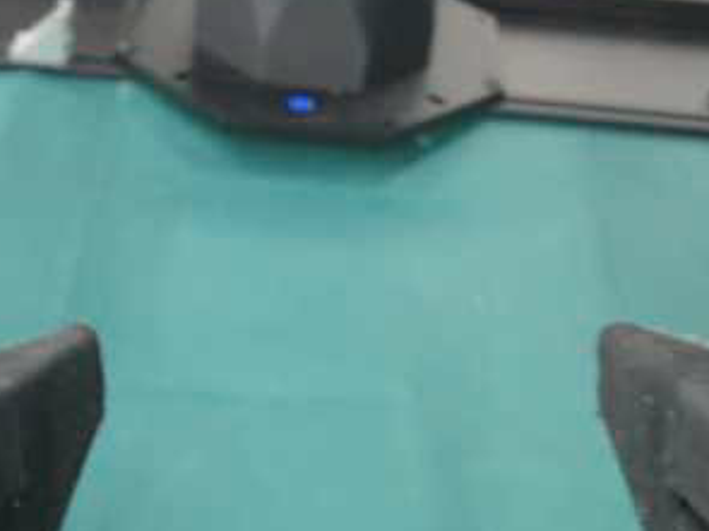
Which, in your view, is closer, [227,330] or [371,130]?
[227,330]

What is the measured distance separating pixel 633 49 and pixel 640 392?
0.74 metres

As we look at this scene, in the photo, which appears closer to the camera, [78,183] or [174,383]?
[174,383]

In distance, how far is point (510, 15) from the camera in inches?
34.30

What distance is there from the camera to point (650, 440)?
14.0 centimetres

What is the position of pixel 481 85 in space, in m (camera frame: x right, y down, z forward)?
(0.063, -0.089, 0.774)

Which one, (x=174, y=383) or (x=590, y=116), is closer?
(x=174, y=383)

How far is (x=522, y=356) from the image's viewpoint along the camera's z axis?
63.7cm

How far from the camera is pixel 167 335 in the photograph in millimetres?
615

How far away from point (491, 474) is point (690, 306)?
0.497 ft

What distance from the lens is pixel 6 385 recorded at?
0.422 feet

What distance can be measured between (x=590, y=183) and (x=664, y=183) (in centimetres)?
3.8

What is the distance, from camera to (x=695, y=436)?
12.6cm

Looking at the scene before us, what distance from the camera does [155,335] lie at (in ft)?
2.01

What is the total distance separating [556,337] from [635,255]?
77 millimetres

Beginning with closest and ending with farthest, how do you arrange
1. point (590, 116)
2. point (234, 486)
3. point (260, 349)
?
point (234, 486)
point (260, 349)
point (590, 116)

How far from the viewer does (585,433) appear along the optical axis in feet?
1.98

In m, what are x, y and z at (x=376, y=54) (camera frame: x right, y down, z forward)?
(0.010, -0.102, 0.754)

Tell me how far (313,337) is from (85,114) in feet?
0.62

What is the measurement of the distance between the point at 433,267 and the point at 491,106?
5.13 inches

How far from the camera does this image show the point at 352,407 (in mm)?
596

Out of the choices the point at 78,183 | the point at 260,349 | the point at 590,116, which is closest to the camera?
the point at 260,349

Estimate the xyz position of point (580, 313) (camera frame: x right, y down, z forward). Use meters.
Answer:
(0.096, 0.021, 0.666)
